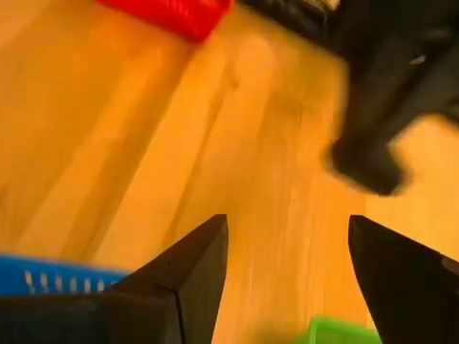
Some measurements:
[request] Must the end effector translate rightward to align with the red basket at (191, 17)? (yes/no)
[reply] No
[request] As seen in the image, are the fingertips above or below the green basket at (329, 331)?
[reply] Above
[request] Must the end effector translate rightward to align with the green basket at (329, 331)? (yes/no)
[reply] Yes
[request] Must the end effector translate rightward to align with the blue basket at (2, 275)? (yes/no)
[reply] No
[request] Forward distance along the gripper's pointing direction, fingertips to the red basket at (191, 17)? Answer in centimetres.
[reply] 26.9
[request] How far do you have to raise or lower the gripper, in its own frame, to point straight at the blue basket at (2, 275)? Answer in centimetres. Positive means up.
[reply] -4.6
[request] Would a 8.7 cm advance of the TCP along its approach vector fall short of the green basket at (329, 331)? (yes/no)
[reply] No
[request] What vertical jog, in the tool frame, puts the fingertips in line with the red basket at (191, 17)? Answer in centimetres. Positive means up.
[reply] 9.4
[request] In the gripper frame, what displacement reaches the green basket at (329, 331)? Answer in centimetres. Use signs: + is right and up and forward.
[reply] (3.9, -11.9, 6.2)
